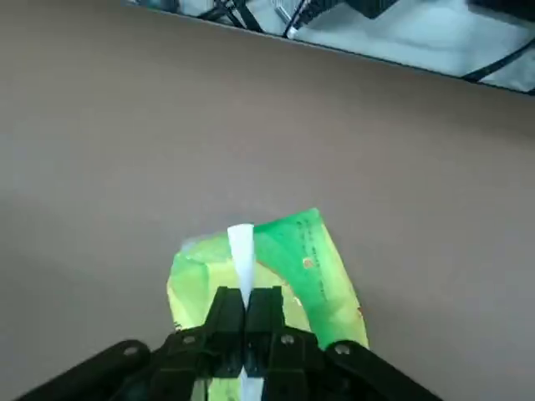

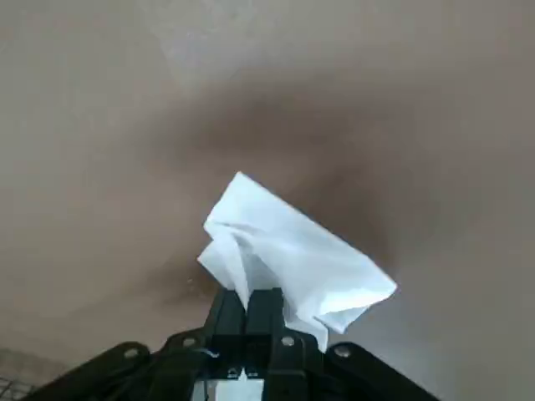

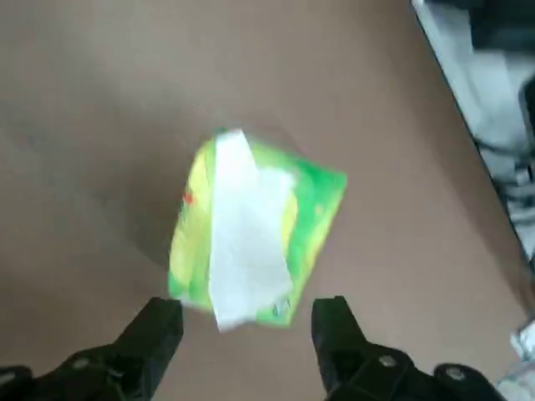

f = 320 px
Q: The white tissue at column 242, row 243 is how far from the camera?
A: Around 226 millimeters.
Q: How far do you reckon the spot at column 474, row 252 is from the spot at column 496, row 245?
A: Roughly 32 millimeters in a straight line.
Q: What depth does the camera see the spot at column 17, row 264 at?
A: Roughly 243 millimeters from the viewpoint.
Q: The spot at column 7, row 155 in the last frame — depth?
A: About 225 millimeters from the camera.
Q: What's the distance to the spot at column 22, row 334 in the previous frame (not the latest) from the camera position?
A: Maybe 205 millimeters.
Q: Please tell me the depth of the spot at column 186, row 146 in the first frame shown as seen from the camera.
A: It's about 271 millimeters away.
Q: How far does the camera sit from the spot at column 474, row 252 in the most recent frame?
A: That's 378 millimeters.
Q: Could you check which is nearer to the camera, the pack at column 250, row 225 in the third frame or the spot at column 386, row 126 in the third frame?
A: I'd say the pack at column 250, row 225 in the third frame.
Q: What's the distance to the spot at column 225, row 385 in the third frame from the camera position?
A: The spot at column 225, row 385 in the third frame sits about 323 millimeters away.
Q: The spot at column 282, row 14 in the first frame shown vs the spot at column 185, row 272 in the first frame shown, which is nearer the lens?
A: It looks like the spot at column 185, row 272 in the first frame shown is nearer.
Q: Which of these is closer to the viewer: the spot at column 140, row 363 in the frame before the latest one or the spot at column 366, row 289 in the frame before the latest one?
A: The closer one is the spot at column 140, row 363 in the frame before the latest one.
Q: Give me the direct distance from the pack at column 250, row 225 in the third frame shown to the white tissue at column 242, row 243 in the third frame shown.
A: I'd say 13 millimeters.
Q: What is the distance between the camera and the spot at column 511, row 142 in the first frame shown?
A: 262 millimeters or so.
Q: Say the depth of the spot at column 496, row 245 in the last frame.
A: About 385 millimeters from the camera.
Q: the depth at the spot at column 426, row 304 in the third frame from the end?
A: Somewhere near 239 millimeters.
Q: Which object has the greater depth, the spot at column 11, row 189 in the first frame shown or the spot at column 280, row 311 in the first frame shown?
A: The spot at column 11, row 189 in the first frame shown is more distant.
